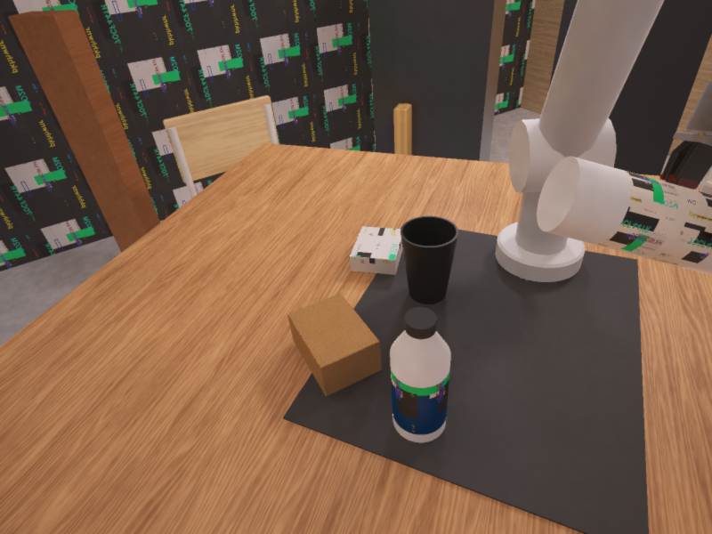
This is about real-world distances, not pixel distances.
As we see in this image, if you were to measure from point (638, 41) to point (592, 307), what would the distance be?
342 mm

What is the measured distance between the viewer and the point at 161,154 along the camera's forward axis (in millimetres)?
2606

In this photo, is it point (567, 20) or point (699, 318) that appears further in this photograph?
point (567, 20)

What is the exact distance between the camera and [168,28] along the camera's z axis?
2317 mm

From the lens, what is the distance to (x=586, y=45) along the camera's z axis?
46.8 cm

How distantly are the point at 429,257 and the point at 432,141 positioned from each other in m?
1.720

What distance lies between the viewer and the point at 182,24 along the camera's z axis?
2.341 m

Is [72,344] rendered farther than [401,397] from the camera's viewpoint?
Yes

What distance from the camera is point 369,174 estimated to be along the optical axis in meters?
1.032

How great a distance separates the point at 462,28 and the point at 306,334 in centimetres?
175.1

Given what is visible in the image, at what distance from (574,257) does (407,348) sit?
1.253 ft

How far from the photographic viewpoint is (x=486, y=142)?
2342mm

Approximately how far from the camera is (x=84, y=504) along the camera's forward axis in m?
0.472

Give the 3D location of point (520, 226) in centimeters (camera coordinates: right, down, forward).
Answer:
(25.2, -6.2, 69.4)

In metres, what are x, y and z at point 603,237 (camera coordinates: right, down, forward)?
(0.187, -0.023, 0.342)

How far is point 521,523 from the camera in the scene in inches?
16.75

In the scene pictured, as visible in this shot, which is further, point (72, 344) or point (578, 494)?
point (72, 344)

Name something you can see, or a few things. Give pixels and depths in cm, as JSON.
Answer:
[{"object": "bottle", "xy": [419, 377], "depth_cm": 42.9}, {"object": "cup", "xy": [428, 260], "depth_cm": 60.9}, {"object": "box", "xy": [335, 343], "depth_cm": 54.9}]
